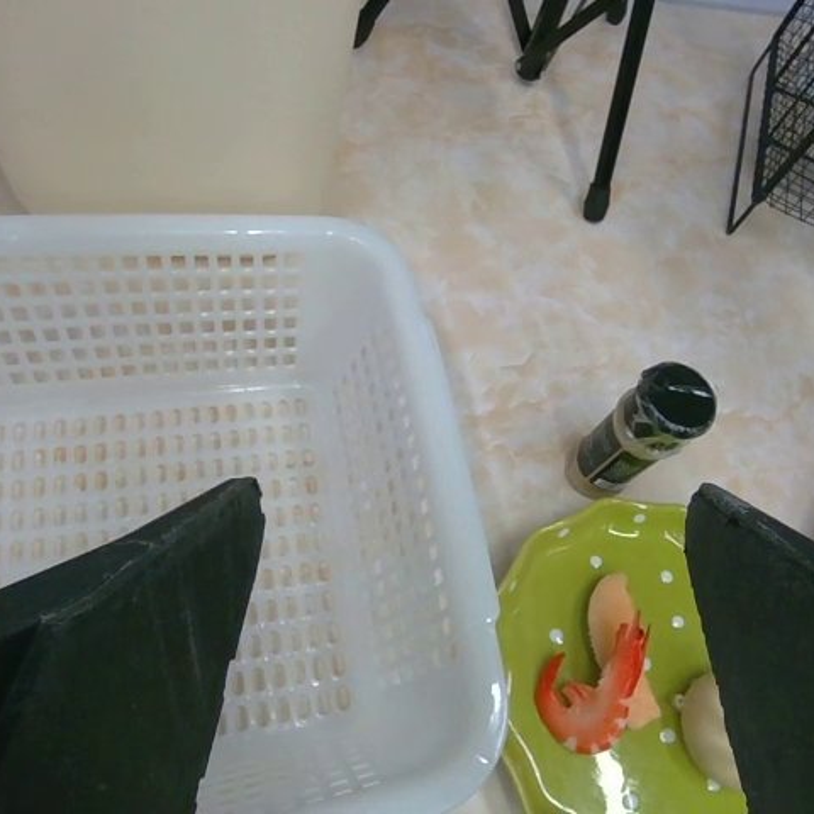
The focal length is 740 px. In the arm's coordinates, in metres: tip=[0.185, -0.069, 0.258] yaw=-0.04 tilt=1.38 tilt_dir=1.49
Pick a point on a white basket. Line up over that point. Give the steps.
White basket: at (17, 373)
Where the gripper would land: (350, 684)
Offset right in the picture ≈ -0.181 m
Offset up in the picture ≈ 0.136 m
Picture right, in the arm's axes = (cos(yaw), sin(yaw)) = (cos(-0.04), sin(-0.04)) = (0.999, -0.040)
Picture up, in the arm's axes = (-sin(yaw), cos(yaw)) = (0.040, 0.999)
Move = offset right · picture right + offset up · picture up = -0.181 · (0.999, -0.040) + 0.136 · (0.040, 0.999) = (-0.175, 0.143) m
New position = tip + move = (0.185, -0.069) + (-0.175, 0.143) = (0.010, 0.074) m
Length of the move = √((-0.175)² + 0.143²) = 0.226 m
Lined up already (within 0.02 m)? 0.226 ≥ 0.02, so no
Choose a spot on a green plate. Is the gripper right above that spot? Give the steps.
Green plate: at (621, 535)
Where the gripper would land: (350, 684)
Offset right in the picture ≈ 0.149 m
Offset up in the picture ≈ 0.088 m
Picture right, in the arm's axes = (cos(yaw), sin(yaw)) = (cos(-0.04), sin(-0.04)) = (0.999, -0.040)
Picture up, in the arm's axes = (-sin(yaw), cos(yaw)) = (0.040, 0.999)
Move = offset right · picture right + offset up · picture up = 0.149 · (0.999, -0.040) + 0.088 · (0.040, 0.999) = (0.152, 0.082) m
New position = tip + move = (0.185, -0.069) + (0.152, 0.082) = (0.337, 0.013) m
Length of the move = √(0.152² + 0.082²) = 0.173 m
Lined up (within 0.02 m)? 0.173 ≥ 0.02, so no
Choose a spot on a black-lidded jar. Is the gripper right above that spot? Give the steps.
Black-lidded jar: at (662, 416)
Where the gripper would land: (350, 684)
Offset right in the picture ≈ 0.129 m
Offset up in the picture ≈ 0.112 m
Picture right, in the arm's axes = (cos(yaw), sin(yaw)) = (cos(-0.04), sin(-0.04)) = (0.999, -0.040)
Picture up, in the arm's axes = (-sin(yaw), cos(yaw)) = (0.040, 0.999)
Move = offset right · picture right + offset up · picture up = 0.129 · (0.999, -0.040) + 0.112 · (0.040, 0.999) = (0.133, 0.107) m
New position = tip + move = (0.185, -0.069) + (0.133, 0.107) = (0.318, 0.038) m
Length of the move = √(0.133² + 0.107²) = 0.171 m
Lined up (within 0.02 m)? 0.171 ≥ 0.02, so no
